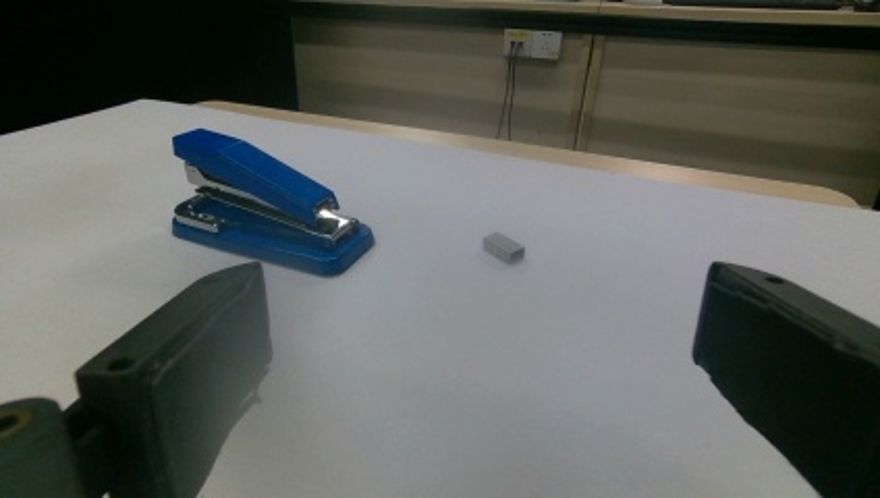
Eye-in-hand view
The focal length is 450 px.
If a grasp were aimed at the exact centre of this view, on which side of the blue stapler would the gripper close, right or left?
right

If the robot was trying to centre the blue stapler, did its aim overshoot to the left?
no

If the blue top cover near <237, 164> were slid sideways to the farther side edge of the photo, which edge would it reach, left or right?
right

